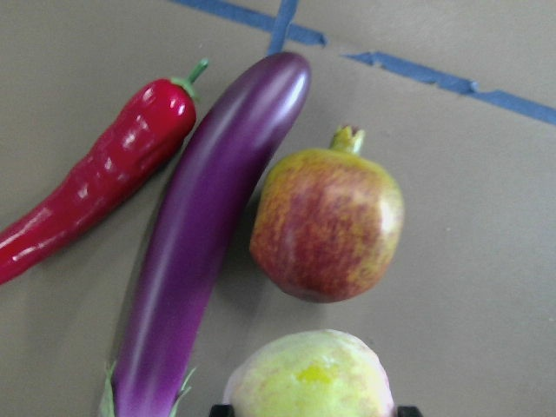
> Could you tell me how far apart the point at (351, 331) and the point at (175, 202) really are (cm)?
13.2
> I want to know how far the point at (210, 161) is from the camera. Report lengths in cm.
20.5
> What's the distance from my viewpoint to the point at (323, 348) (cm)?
16.2
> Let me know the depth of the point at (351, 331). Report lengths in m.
0.246
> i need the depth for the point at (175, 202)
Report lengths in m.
0.207
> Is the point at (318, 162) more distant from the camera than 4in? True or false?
True
